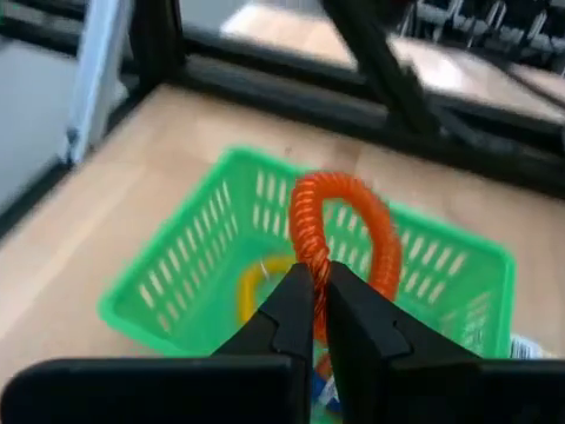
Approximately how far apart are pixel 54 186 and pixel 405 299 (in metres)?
0.237

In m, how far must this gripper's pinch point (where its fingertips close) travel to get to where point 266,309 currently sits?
0.036

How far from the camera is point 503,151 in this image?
27.7 cm

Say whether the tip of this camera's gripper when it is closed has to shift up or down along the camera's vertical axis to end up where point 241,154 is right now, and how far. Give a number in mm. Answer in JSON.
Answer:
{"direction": "up", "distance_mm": 50}

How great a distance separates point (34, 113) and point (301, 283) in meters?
1.760

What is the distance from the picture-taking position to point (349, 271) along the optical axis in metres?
0.097

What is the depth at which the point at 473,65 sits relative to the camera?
391 millimetres

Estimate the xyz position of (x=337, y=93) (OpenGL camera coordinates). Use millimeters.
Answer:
(46, 101, -325)

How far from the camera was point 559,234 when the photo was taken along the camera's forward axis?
26.1cm

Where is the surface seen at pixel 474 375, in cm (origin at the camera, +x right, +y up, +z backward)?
(1.8, -1.5, -3.6)

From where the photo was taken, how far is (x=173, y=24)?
30.4cm

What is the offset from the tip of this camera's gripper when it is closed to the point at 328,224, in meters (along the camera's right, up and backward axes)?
(0.016, 0.012, -0.102)

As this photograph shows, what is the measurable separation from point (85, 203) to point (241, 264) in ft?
0.375

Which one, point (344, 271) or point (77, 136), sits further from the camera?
point (77, 136)

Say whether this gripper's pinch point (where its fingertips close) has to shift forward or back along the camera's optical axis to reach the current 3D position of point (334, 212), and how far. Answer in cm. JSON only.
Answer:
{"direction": "forward", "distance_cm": 9.6}

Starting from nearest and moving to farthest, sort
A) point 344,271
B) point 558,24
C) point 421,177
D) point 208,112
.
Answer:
point 344,271, point 421,177, point 208,112, point 558,24

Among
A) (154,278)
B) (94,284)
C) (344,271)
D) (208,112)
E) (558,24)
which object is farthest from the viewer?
(558,24)

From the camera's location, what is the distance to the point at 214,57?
0.343 meters

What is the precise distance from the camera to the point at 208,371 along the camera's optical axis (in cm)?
3.4

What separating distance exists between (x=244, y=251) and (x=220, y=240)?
0.020 meters

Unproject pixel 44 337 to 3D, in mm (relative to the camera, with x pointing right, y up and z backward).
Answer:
(-122, -64, -192)

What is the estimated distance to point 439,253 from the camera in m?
0.193

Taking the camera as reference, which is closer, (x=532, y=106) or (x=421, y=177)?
(x=421, y=177)

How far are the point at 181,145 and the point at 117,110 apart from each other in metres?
0.066

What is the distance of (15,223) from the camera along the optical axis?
23.3 cm

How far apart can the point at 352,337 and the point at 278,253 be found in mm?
157

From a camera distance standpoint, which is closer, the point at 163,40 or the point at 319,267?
the point at 319,267
